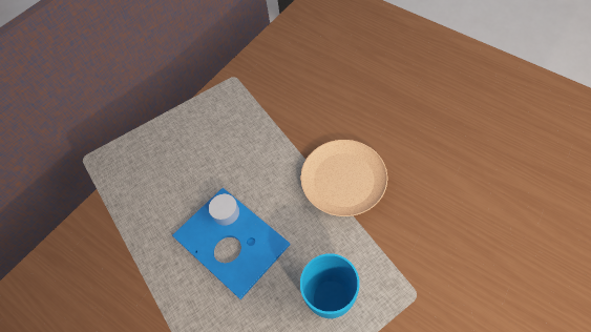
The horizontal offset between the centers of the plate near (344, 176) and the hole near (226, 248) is 245mm.
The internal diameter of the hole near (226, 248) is 49mm.
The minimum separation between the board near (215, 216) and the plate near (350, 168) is 78mm.
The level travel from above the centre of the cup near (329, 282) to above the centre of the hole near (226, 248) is 195mm.
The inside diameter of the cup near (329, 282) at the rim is 80mm.
